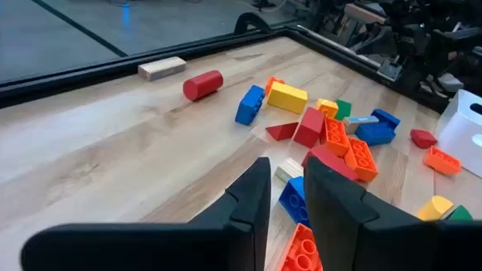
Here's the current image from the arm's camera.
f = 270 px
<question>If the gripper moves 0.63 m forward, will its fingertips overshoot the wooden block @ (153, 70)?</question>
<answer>yes</answer>
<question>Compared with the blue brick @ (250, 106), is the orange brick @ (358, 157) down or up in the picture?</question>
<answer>down</answer>
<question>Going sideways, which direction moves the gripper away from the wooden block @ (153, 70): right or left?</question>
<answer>right</answer>
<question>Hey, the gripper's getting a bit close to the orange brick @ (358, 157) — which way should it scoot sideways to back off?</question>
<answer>left</answer>
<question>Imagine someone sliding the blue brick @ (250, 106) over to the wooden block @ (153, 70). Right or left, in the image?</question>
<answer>left</answer>
